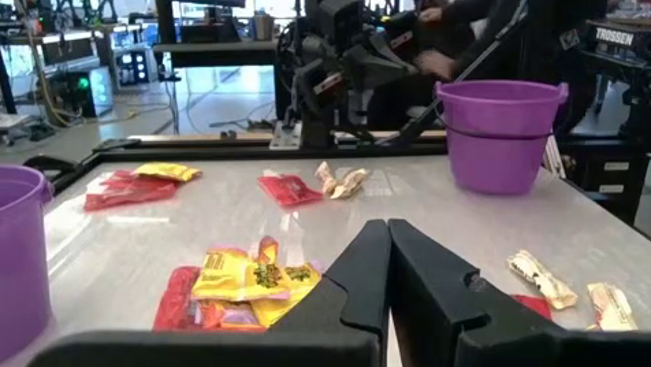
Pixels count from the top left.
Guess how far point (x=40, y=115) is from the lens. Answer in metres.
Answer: 4.11 m
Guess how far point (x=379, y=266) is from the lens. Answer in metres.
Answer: 0.08 m
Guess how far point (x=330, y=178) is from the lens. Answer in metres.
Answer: 0.62 m
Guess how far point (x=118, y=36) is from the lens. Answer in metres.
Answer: 4.89 m
